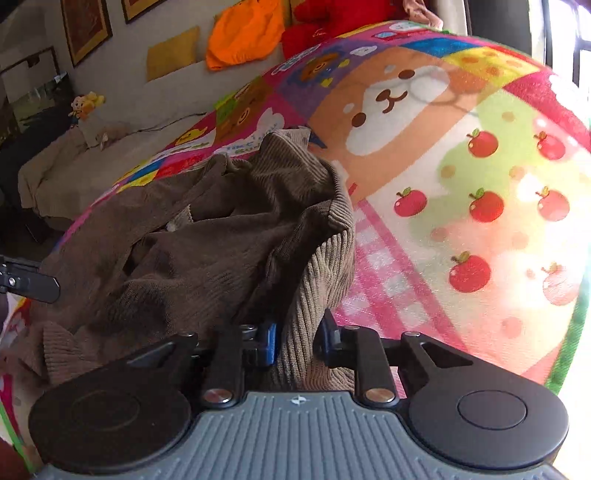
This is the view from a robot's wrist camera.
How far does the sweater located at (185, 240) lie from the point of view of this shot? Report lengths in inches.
7 in

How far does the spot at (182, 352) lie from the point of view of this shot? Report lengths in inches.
3 in

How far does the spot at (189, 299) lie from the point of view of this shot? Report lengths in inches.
5 in

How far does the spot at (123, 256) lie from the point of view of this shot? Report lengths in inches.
9 in

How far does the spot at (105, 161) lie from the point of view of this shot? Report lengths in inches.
39 in

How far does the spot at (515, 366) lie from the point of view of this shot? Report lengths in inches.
4 in

